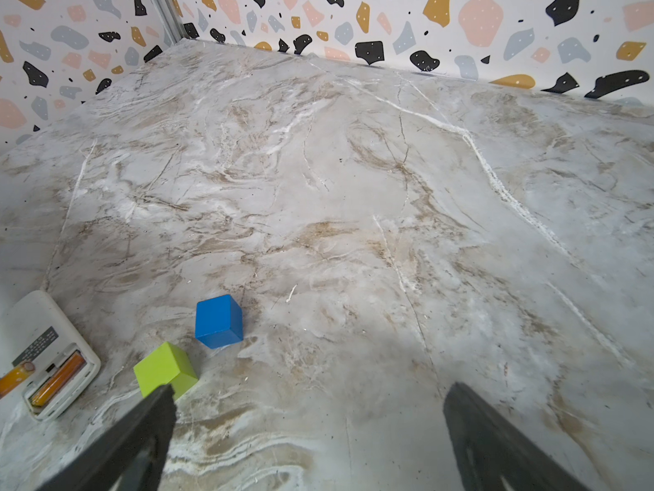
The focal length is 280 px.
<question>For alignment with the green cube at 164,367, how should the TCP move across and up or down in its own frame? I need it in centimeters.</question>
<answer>11.0cm left, 9.1cm down</answer>
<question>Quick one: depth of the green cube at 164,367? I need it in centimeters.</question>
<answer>Approximately 21.4cm</answer>
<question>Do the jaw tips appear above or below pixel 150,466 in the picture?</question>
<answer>Above</answer>
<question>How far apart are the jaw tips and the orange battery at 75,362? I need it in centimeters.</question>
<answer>Approximately 25.5cm</answer>
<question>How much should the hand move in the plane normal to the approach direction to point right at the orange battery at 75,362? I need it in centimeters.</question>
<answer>20.1cm left, 11.0cm down</answer>
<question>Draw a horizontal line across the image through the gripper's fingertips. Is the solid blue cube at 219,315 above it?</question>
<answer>Yes</answer>
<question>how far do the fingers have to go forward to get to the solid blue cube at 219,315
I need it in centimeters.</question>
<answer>Approximately 11.9cm</answer>
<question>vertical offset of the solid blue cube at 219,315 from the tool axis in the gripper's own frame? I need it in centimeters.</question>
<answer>6.9cm down</answer>
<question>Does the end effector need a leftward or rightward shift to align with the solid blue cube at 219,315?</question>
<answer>Left</answer>
